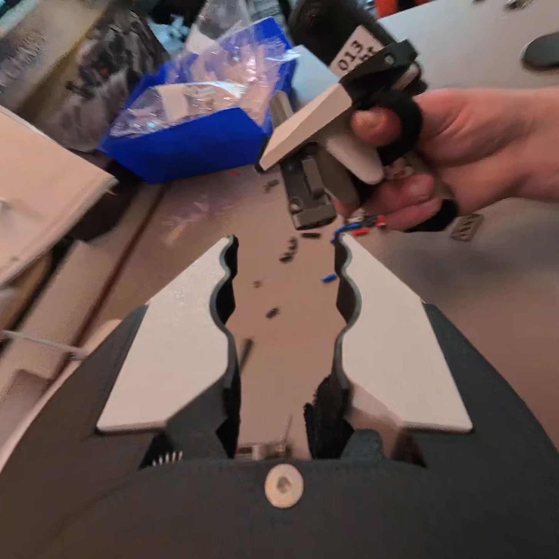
camera to point (x=305, y=84) distance pls
52.7 centimetres.
From the camera, how far is point (x=393, y=188)?
21.0 centimetres.
Need to know how much deeper point (x=520, y=189) is than point (x=308, y=125).
4.9 centimetres.
camera to point (x=224, y=359) distance pls
7.6 centimetres.
Camera distance of point (x=46, y=141)?
31.3 centimetres.
Straight-line distance, point (x=520, y=189) to point (x=305, y=84)?
43.8 centimetres.
